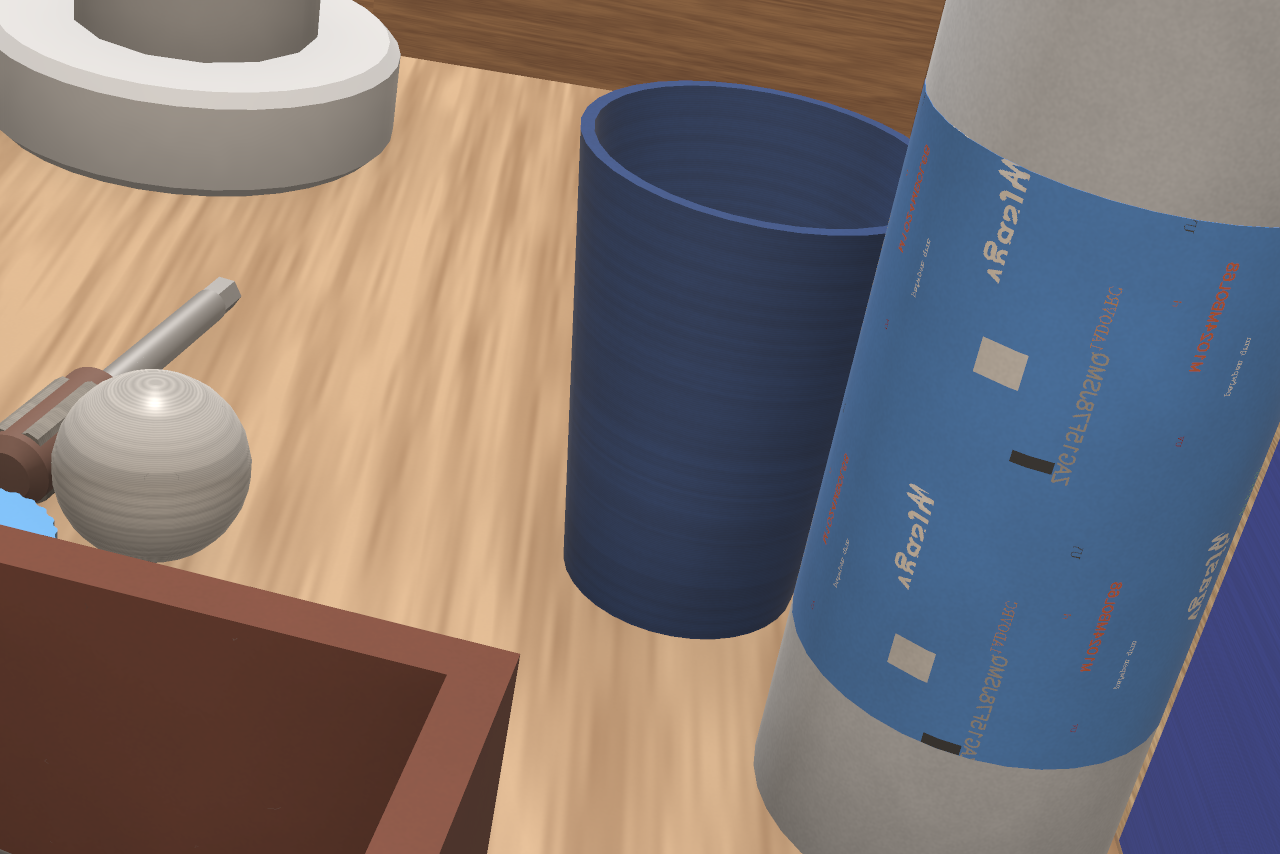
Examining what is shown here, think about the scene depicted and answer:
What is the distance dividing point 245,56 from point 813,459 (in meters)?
0.28

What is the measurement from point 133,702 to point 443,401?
0.21m

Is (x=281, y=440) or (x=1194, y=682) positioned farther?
(x=1194, y=682)

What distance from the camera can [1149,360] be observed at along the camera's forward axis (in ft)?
0.95

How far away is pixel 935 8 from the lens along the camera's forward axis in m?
1.24

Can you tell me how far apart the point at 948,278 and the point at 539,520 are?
173 mm

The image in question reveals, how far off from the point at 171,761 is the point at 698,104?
20.0 cm

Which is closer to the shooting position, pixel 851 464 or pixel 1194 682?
pixel 851 464

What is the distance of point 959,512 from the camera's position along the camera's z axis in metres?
0.31

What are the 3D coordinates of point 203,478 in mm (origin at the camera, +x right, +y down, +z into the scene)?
(-93, 11, 389)

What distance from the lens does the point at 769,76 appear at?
126.5cm

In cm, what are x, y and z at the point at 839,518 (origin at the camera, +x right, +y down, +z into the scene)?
(3.7, 1.7, 33.9)

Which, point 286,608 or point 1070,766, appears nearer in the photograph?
point 286,608

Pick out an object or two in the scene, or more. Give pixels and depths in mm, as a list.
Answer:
- ball [151, 465]: 383 mm
- screwdriver [53, 403]: 424 mm

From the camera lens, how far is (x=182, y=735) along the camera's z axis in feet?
0.95

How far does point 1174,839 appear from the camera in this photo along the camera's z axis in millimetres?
856

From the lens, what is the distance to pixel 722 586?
16.12 inches

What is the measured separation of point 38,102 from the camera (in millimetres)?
564
